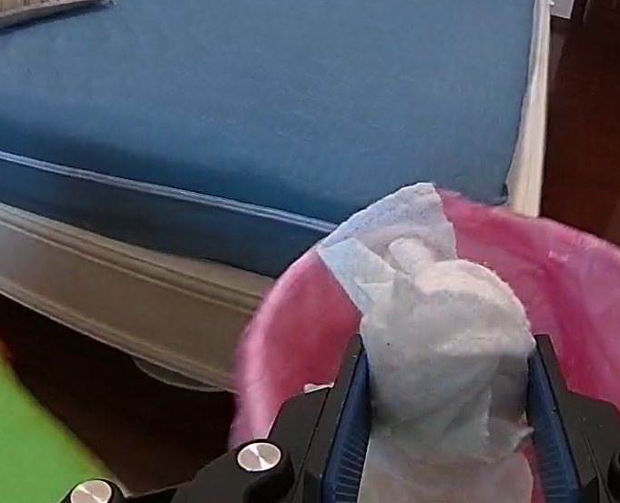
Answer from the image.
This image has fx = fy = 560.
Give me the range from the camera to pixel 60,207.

806mm

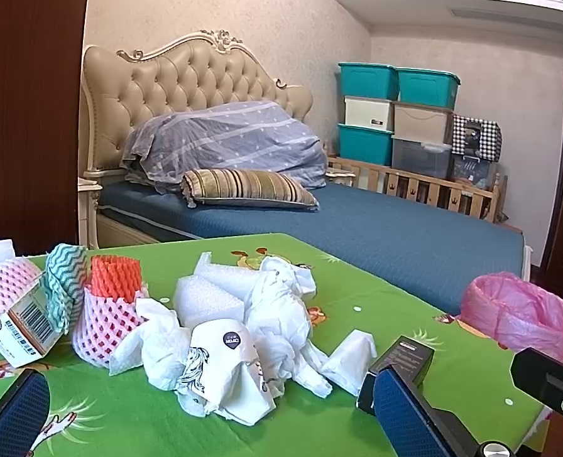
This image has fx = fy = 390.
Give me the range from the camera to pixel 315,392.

311mm

